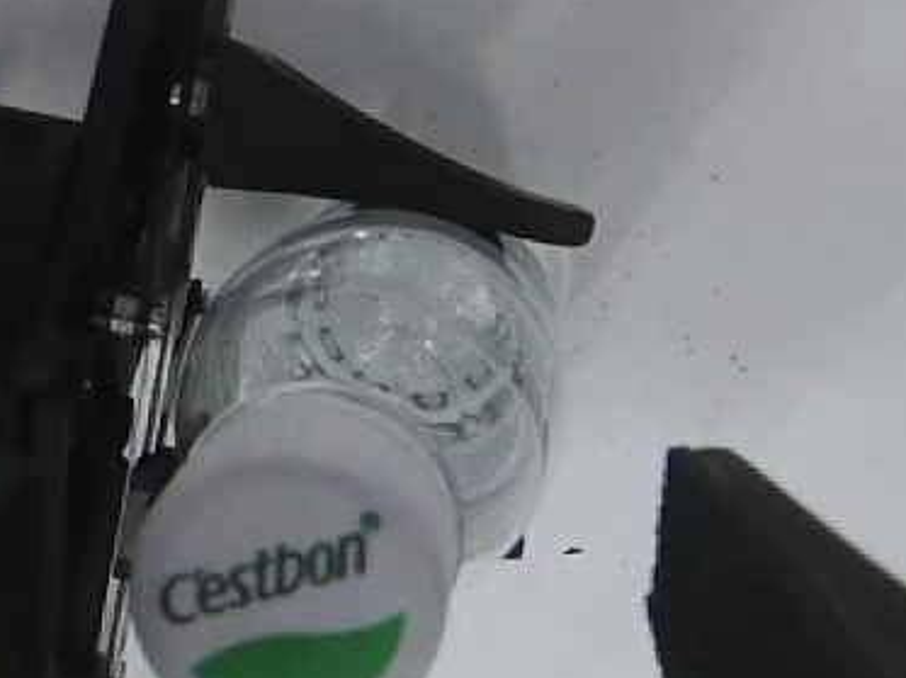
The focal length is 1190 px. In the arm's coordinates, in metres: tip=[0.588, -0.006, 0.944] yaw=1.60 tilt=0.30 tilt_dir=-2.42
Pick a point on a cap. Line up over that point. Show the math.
Cap: pixel (299, 596)
Where the gripper would land: (353, 546)
Error right in the picture ~ -0.004 m
Error up in the picture ~ -0.002 m
Picture right, in the arm's axes = (cos(yaw), sin(yaw)) = (cos(1.60), sin(1.60)) = (-0.029, 1.000)
Picture up, in the arm's axes = (-sin(yaw), cos(yaw)) = (-1.000, -0.029)
Move = error right * picture right + error up * picture up = -0.004 * (-0.029, 1.000) + (-0.002) * (-1.000, -0.029) = (0.002, -0.004) m
Goal = tip + move = (0.588, -0.006) + (0.002, -0.004) = (0.590, -0.010) m
Length of the move = sqrt(0.002**2 + (-0.004)**2) = 0.004 m
Lined up to begin with (within 0.02 m)? 0.004 < 0.02, so yes
